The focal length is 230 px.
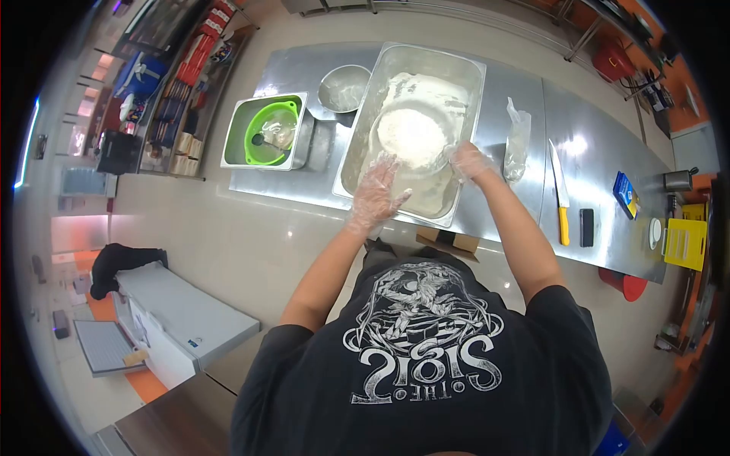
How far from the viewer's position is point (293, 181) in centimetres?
79.8

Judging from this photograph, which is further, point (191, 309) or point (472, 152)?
point (191, 309)

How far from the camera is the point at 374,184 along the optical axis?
1.747 ft

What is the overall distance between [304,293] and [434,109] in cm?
54.3

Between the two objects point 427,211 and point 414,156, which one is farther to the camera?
point 427,211

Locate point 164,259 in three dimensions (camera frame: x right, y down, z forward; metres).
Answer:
(-2.586, 0.352, 2.048)

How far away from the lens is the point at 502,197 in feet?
1.32

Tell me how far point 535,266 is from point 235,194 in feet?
7.88

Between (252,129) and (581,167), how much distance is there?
4.057ft

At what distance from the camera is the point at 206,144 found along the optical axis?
76.66 inches

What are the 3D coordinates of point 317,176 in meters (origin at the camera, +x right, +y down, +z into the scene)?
(-0.188, -0.194, 0.796)

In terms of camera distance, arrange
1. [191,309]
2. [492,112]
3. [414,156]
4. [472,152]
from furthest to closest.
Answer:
[191,309] → [492,112] → [414,156] → [472,152]

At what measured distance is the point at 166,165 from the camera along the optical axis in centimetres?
171.7

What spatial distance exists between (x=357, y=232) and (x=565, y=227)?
2.356 feet

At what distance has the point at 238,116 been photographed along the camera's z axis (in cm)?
69.2

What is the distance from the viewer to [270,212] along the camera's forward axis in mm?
1843

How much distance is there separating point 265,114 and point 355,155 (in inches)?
15.67

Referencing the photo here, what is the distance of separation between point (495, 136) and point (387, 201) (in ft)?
1.56

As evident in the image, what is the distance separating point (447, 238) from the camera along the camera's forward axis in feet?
3.13

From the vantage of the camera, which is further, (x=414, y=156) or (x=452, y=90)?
(x=452, y=90)

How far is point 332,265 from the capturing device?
49.0 cm

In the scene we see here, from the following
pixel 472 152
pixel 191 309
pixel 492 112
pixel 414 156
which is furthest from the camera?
pixel 191 309

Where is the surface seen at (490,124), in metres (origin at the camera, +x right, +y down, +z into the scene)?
(0.412, -0.368, 0.659)
